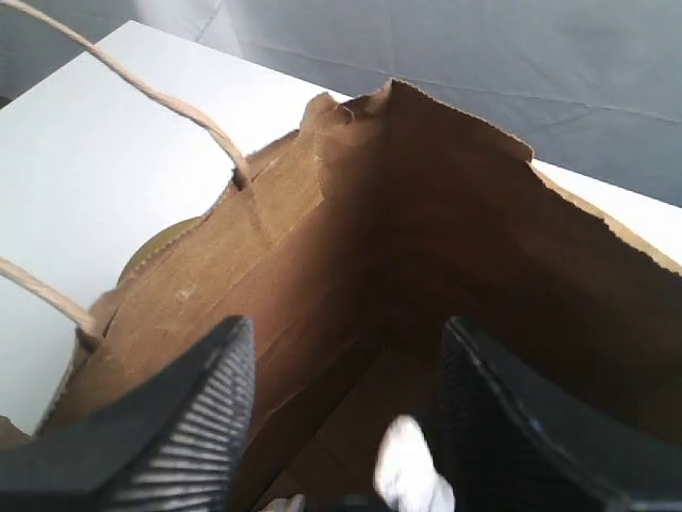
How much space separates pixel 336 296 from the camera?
0.966 feet

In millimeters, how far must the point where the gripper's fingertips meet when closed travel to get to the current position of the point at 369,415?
275

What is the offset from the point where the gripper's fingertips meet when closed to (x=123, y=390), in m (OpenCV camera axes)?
(-0.072, 0.017, 0.052)

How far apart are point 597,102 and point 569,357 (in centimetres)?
56.1

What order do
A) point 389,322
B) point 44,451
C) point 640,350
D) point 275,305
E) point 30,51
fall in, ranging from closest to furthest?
point 44,451
point 640,350
point 275,305
point 389,322
point 30,51

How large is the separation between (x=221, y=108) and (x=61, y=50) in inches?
34.09

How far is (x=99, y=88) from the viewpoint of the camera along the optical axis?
669 millimetres

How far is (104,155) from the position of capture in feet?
1.940

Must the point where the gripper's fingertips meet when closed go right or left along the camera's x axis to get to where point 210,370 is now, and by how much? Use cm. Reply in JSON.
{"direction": "left", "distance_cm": 2.3}

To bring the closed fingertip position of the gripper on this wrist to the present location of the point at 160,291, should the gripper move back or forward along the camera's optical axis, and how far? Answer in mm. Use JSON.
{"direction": "forward", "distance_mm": 49}

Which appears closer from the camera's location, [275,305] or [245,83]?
[275,305]

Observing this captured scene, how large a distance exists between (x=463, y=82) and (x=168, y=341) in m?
0.695

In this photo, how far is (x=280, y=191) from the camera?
203 mm

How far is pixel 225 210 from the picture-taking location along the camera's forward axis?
7.08 inches

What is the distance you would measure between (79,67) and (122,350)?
656 millimetres

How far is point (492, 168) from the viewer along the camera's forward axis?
194mm

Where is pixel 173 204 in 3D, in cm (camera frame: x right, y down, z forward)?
(-17.0, -3.1, 53.5)

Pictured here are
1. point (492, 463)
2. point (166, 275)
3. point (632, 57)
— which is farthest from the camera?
point (632, 57)

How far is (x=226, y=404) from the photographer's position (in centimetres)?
9.8

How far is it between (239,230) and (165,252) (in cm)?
3.5

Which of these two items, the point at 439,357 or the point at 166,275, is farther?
the point at 439,357

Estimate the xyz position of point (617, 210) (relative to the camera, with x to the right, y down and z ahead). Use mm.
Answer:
(250, -21, 478)

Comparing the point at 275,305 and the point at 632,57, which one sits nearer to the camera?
the point at 275,305

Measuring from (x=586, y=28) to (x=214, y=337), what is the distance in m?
0.680

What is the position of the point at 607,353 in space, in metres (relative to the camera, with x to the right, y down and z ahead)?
(0.109, 0.049, 0.217)

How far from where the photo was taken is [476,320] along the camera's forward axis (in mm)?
299

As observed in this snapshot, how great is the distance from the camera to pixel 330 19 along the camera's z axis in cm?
83.6
